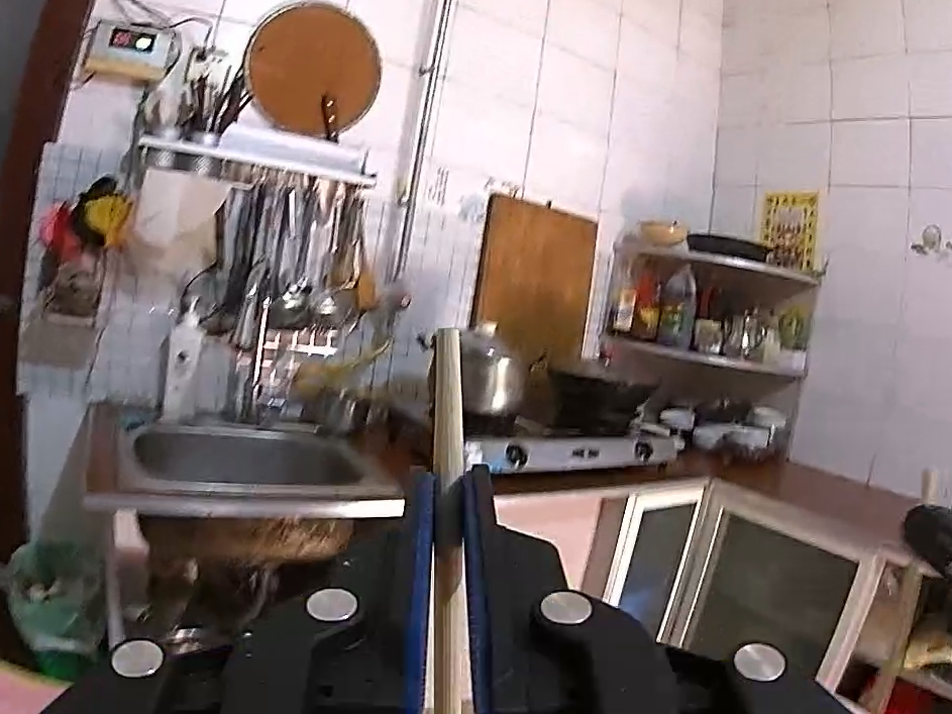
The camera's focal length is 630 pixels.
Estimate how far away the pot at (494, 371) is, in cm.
149.5
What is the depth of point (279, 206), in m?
1.44
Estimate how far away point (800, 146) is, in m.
2.00
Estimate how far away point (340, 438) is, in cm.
146.8
